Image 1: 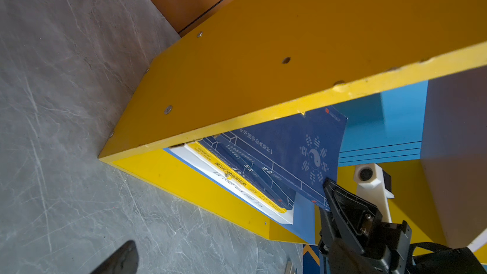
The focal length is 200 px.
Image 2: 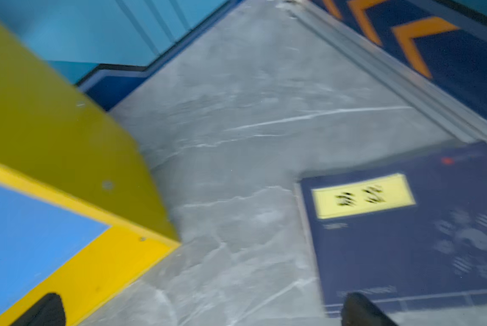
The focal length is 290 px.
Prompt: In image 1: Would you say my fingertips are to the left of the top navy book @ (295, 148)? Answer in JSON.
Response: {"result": true}

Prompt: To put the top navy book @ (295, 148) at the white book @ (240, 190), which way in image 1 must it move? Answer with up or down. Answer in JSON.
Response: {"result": "down"}

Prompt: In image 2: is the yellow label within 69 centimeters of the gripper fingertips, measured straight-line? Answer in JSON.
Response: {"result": true}

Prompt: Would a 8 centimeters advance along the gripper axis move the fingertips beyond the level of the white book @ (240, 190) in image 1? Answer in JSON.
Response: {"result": false}

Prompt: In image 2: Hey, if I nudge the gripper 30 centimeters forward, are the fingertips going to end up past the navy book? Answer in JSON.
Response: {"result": true}

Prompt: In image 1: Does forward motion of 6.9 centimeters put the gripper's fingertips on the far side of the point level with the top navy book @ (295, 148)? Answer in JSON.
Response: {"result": false}

